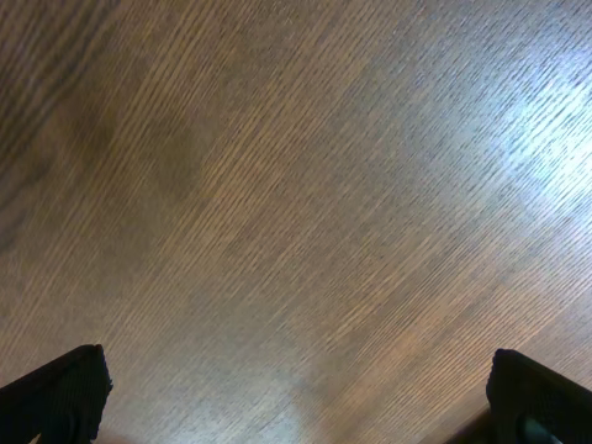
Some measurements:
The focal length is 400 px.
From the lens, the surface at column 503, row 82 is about 18.8 cm away.
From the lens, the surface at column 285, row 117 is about 19.4 cm away.
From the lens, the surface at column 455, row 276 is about 23.2 cm away.
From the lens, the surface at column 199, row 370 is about 25.8 cm away.
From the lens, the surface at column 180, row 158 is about 20.1 cm away.
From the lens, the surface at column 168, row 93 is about 18.8 cm away.
